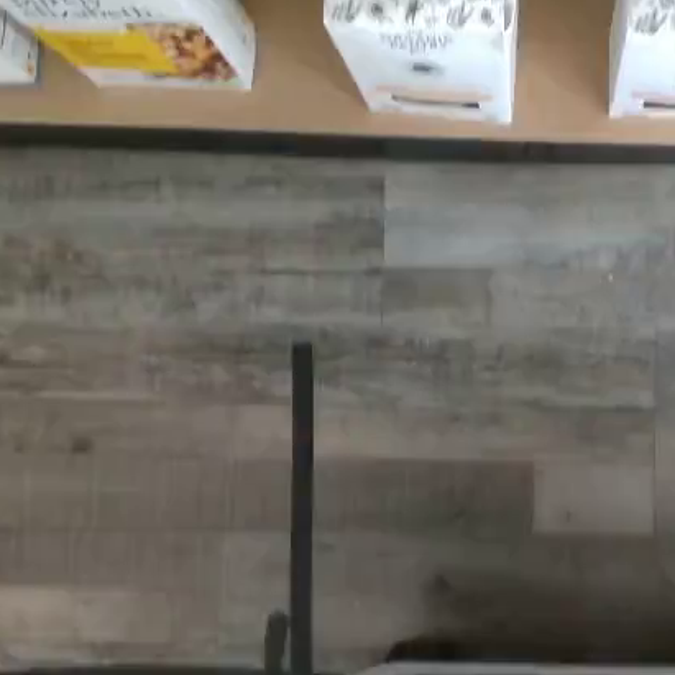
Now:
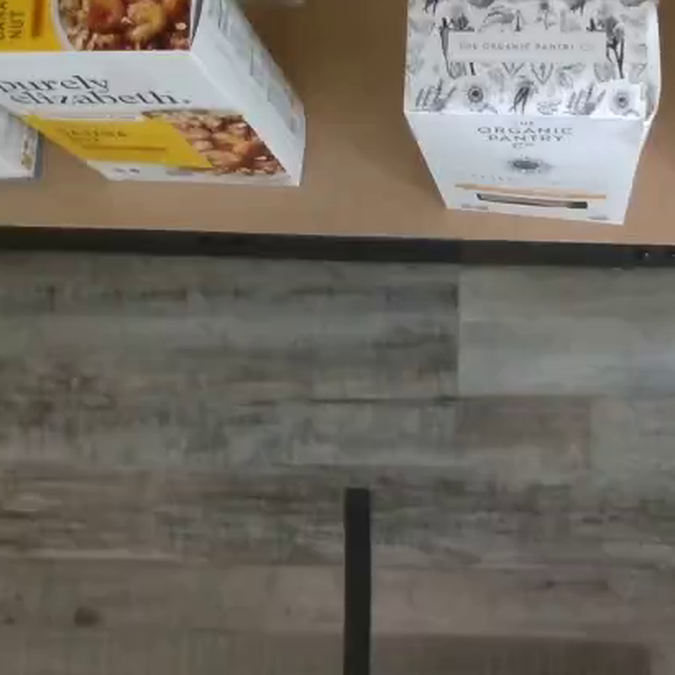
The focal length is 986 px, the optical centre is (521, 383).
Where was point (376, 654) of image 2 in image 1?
[318, 472]
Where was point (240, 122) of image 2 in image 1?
[201, 34]
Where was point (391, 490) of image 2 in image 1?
[330, 344]
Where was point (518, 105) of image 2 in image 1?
[409, 18]
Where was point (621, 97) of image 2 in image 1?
[485, 13]
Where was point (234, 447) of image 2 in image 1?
[200, 309]
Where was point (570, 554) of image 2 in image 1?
[473, 394]
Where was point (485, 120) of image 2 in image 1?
[385, 30]
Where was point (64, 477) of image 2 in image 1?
[61, 333]
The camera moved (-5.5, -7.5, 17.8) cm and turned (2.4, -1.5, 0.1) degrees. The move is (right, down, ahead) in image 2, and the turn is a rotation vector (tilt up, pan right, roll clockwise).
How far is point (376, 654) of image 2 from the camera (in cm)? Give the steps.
Same point in image 1: (318, 472)
Lens distortion: small
With the camera's turn undone = (318, 472) rotated by (-2.4, 1.5, -0.1) degrees = (344, 514)
Disparity in y = 514 - 654 = -140 px
Pixels from centre = 514 - 383 = 131 px
Depth = (focal length * move down - pixels from centre * move ahead) / disparity = (986 * (-7.5) - 131 * 17.8) / (-140) = (-7395 - 2331.8) / (-140) = -9726.8 / (-140) = 69.5 cm
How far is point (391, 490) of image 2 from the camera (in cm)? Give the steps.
Same point in image 1: (330, 344)
Lens distortion: small
With the camera's turn undone = (330, 344) rotated by (-2.4, 1.5, -0.1) degrees = (357, 386)
Disparity in y = 386 - 490 = -104 px
Pixels from centre = 386 - 383 = 3 px
Depth = (focal length * move down - pixels from centre * move ahead) / disparity = (986 * (-7.5) - 3 * 17.8) / (-104) = (-7395 - 53.4) / (-104) = -7448.4 / (-104) = 71.6 cm
